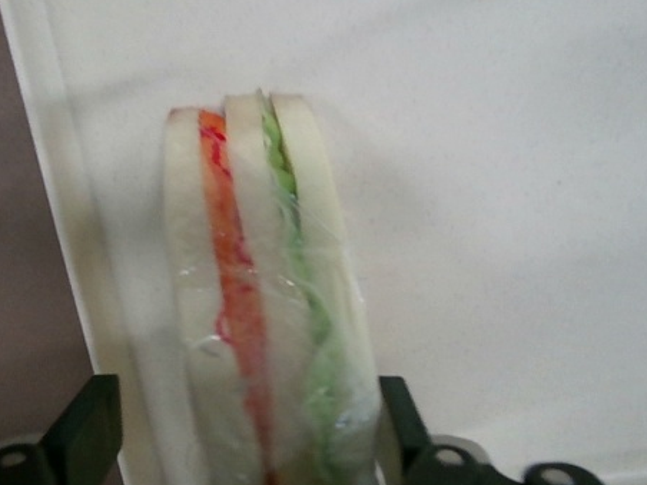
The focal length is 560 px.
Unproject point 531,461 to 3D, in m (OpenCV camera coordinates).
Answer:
(0.081, 0.085, 0.224)

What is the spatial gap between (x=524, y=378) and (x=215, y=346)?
0.13 metres

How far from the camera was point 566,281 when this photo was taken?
0.21 meters

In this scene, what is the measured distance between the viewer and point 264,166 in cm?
14.2

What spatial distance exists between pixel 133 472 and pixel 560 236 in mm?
186

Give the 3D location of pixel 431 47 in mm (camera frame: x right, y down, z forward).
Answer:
(36, -65, 186)

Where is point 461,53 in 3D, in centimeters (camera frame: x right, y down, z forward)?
(4.6, -6.4, 18.6)

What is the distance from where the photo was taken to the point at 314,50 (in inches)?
7.26

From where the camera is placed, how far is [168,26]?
181 mm

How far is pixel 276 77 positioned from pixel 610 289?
142 millimetres

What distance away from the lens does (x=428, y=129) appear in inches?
7.57

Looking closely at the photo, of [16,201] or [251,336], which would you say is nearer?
[251,336]

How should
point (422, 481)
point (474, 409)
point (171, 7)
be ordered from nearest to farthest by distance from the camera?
point (422, 481) < point (171, 7) < point (474, 409)

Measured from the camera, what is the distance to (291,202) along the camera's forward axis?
0.14 meters

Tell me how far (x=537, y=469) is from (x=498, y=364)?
0.11 metres

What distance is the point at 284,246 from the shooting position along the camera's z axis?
13.8cm

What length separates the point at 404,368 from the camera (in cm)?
21.3

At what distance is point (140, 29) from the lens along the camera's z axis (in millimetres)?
180

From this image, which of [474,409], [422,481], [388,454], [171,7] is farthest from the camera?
[474,409]

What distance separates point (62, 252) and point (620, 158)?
0.663 feet

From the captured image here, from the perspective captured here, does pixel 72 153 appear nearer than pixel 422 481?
No

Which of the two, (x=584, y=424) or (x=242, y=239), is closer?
(x=242, y=239)

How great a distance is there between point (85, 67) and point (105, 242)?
6.2 centimetres
